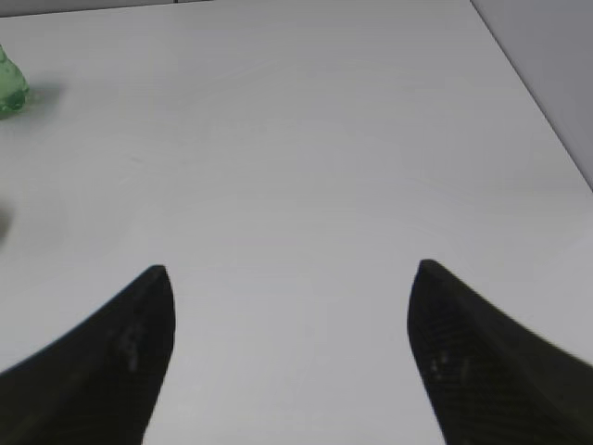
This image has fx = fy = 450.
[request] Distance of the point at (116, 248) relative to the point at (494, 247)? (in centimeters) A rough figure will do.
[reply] 31
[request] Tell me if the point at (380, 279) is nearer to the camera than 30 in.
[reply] yep
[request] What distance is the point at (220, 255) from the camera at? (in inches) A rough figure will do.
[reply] 15
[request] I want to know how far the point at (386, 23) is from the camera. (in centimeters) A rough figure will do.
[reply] 57
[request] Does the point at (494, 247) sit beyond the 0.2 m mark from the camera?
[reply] yep
